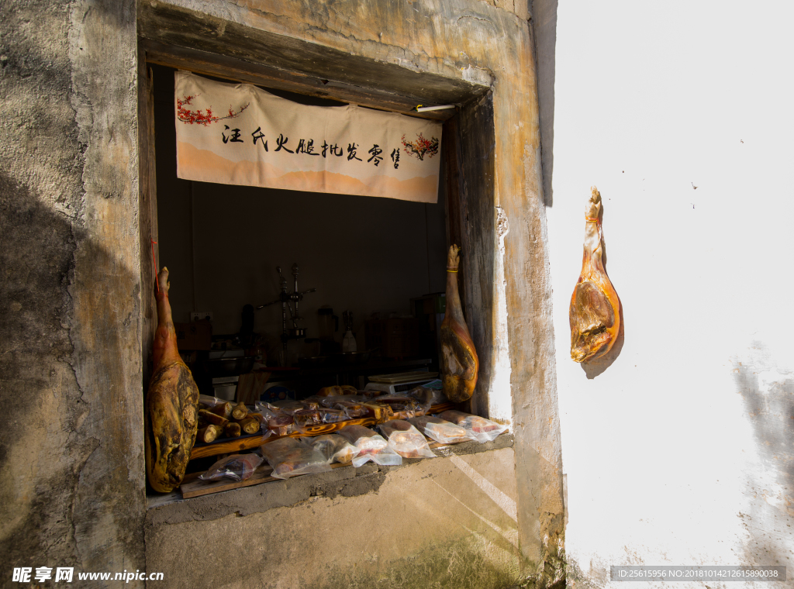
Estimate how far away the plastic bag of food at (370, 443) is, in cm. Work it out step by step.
Opposite edges: (339, 431), (401, 463)
Actual size ≈ 40.3 cm
Size in pixels = √((401 − 339)² + (463 − 431)²) = 70 px
Focal length ≈ 440 px
Distance from the camera = focal length × actual size / size in pixels = 440 × 40.3 / 70 = 253.3 cm
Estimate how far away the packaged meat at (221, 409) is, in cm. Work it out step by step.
Opposite edges: (209, 408), (230, 417)
Actual size ≈ 13.9 cm
Size in pixels = √((230 − 209)² + (417 − 408)²) = 23 px
Distance from the camera = focal length × actual size / size in pixels = 440 × 13.9 / 23 = 265.9 cm
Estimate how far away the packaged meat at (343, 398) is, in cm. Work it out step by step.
Opposite edges: (319, 403), (364, 400)
Actual size ≈ 35.3 cm
Size in pixels = √((364 − 319)² + (403 − 400)²) = 45 px
Distance from the camera = focal length × actual size / size in pixels = 440 × 35.3 / 45 = 345.2 cm
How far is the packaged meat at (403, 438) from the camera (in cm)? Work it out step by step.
Opposite edges: (379, 425), (435, 456)
Actual size ≈ 38.8 cm
Size in pixels = √((435 − 379)² + (456 − 425)²) = 64 px
Distance from the camera = focal length × actual size / size in pixels = 440 × 38.8 / 64 = 266.8 cm
